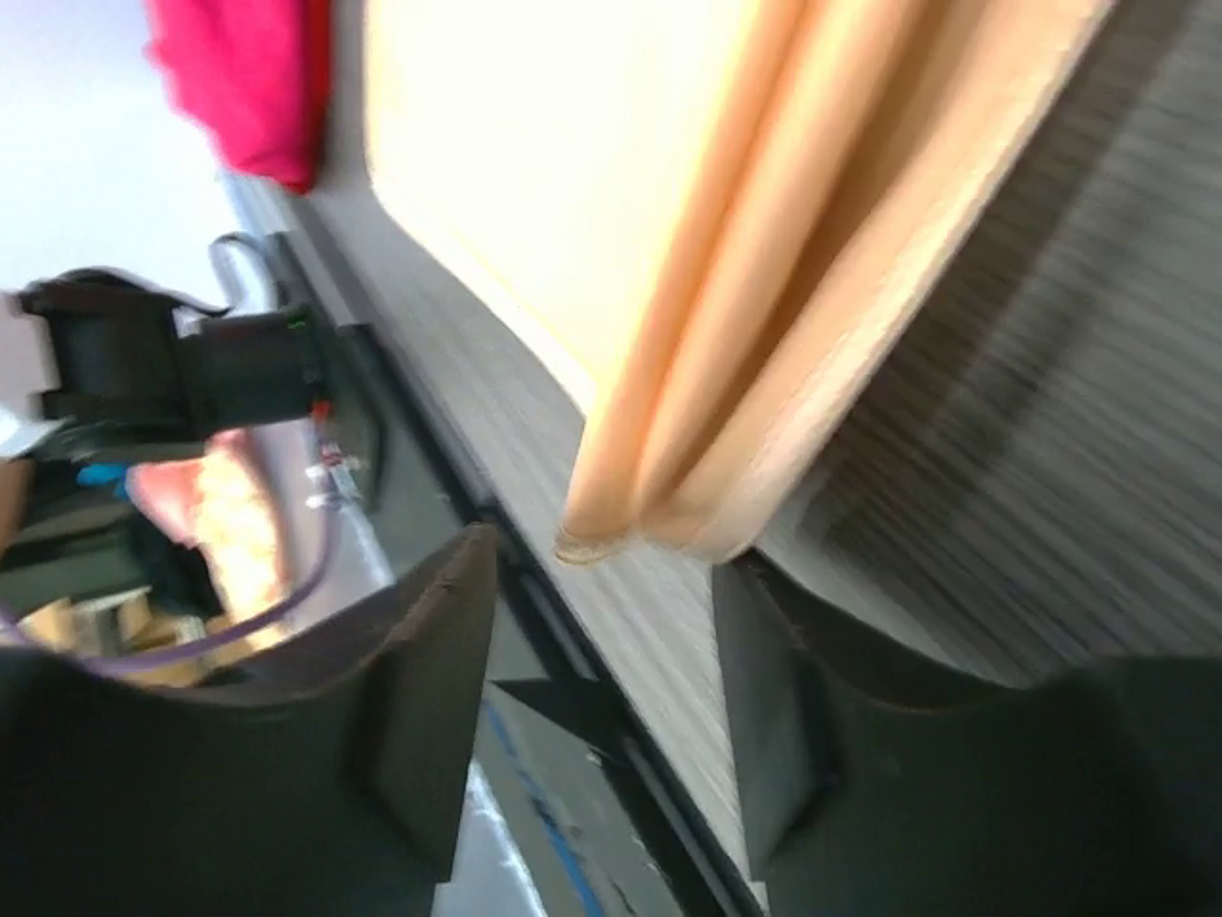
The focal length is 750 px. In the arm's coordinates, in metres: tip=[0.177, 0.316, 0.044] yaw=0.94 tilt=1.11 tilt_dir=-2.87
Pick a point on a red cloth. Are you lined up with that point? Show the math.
Red cloth: pixel (243, 62)
Going straight down, the gripper lands at: (599, 547)
Offset right in the image ≈ -0.289 m
Offset up in the image ≈ 0.136 m
Image right, in the arm's axes = (cos(yaw), sin(yaw)) = (cos(0.94), sin(0.94)) = (0.590, 0.808)
Image up, in the arm's axes = (-sin(yaw), cos(yaw)) = (-0.808, 0.590)
Move = offset right × image right + offset up × image up = -0.289 × (0.590, 0.808) + 0.136 × (-0.808, 0.590) = (-0.280, -0.153) m
Target = tip + move = (0.177, 0.316) + (-0.280, -0.153) = (-0.103, 0.163) m
Distance to move = √((-0.280)² + (-0.153)²) = 0.319 m
Lined up (within 0.02 m)? 0.319 ≥ 0.02, so no
